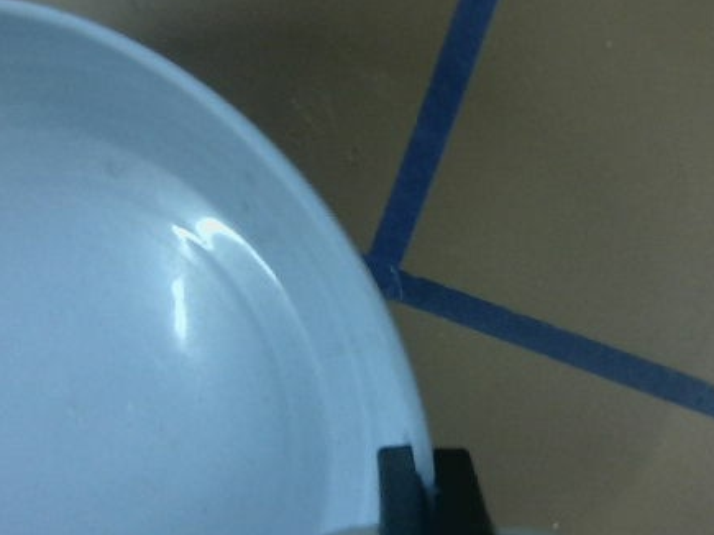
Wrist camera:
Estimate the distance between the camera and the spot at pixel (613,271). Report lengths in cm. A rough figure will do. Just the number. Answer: 21
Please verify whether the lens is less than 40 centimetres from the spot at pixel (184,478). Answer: Yes.
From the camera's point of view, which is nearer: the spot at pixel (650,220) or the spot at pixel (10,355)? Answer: spot at pixel (10,355)
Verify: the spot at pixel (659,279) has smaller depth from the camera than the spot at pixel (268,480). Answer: No.
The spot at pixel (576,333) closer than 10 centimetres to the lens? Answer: No.
